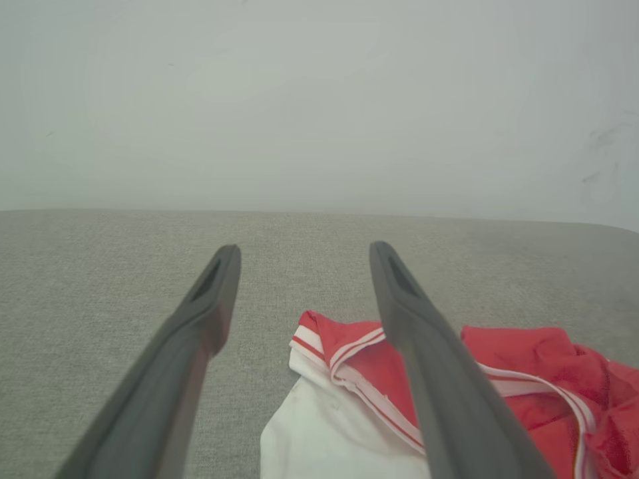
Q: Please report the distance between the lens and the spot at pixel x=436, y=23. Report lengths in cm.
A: 49.7 centimeters
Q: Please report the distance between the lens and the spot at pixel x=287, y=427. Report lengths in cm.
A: 20.6 centimeters
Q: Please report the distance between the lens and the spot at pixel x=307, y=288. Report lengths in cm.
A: 31.2 centimeters
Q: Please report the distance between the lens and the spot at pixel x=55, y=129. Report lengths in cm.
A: 51.2 centimeters
